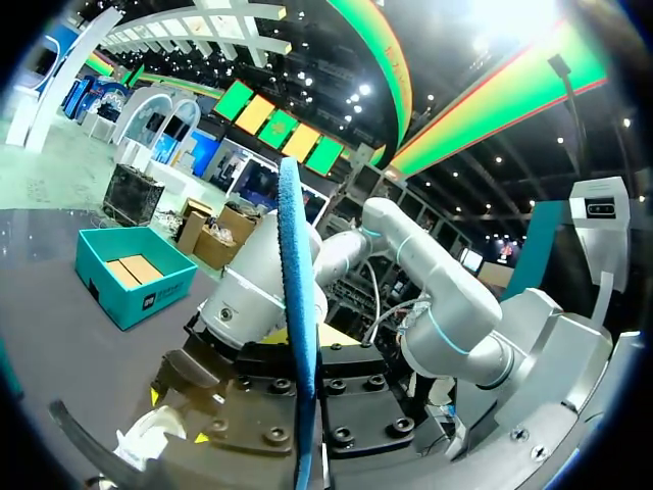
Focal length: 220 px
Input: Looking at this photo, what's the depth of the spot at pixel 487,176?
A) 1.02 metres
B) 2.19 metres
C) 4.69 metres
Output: C) 4.69 metres
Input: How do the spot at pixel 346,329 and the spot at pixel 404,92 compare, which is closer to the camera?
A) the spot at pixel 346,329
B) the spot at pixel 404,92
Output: A) the spot at pixel 346,329
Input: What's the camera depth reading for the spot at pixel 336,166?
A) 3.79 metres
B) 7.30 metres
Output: B) 7.30 metres
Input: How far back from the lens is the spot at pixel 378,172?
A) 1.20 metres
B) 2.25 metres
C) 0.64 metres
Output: B) 2.25 metres
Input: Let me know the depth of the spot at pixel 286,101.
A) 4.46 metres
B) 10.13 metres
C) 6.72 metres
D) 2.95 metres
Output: C) 6.72 metres
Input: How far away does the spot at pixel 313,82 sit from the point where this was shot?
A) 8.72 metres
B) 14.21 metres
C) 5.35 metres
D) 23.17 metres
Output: C) 5.35 metres
